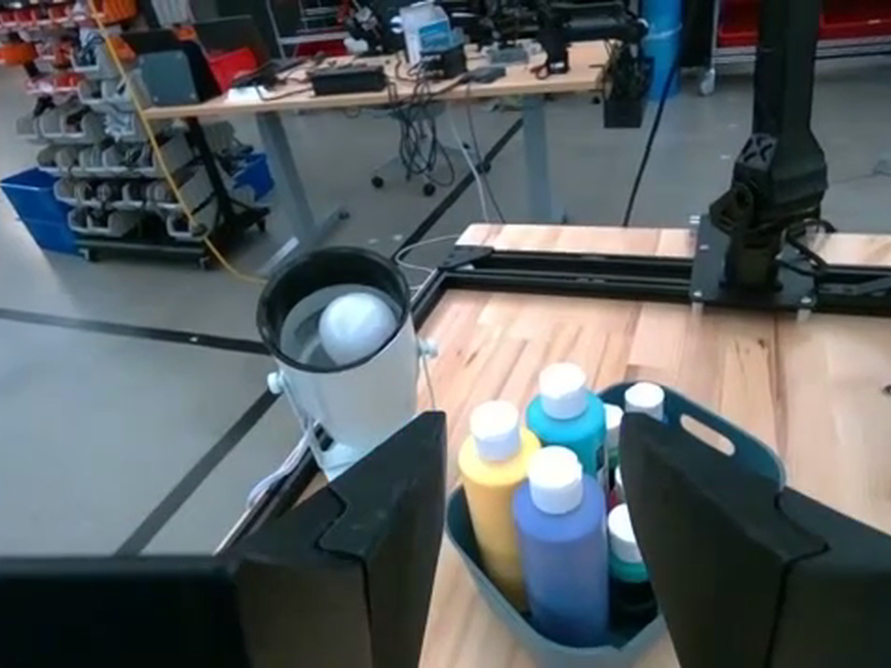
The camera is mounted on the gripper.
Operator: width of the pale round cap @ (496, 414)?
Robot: 3 cm
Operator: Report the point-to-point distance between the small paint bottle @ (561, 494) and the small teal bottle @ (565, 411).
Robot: 6 cm
